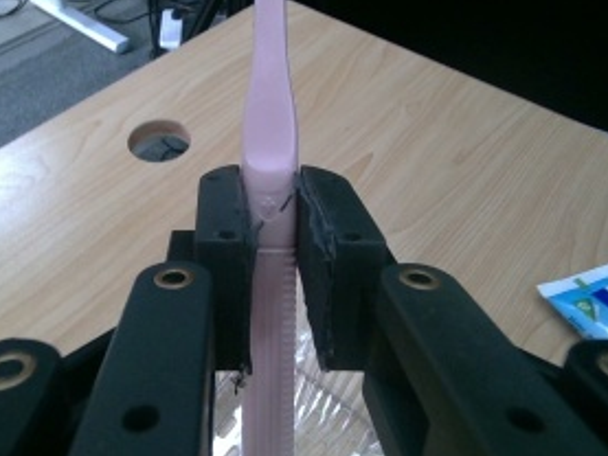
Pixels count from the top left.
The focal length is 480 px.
Am I right that the pink toothbrush at pixel <266, 126> is closer to the camera than the surface at <240, 240>, or not?

no

Which sits closer to the camera, the surface at <196, 143> or the surface at <80, 231>, in this frame?

the surface at <80, 231>

Can you measure the pink toothbrush at pixel <266, 126> to the surface at <393, 297>? Roughly is fine.

47 mm

For this image, is the camera closer to the surface at <393, 297> or not, when compared with the surface at <451, 141>?

yes

Estimate depth: the surface at <203, 9>. Roughly is fine.

1117 mm

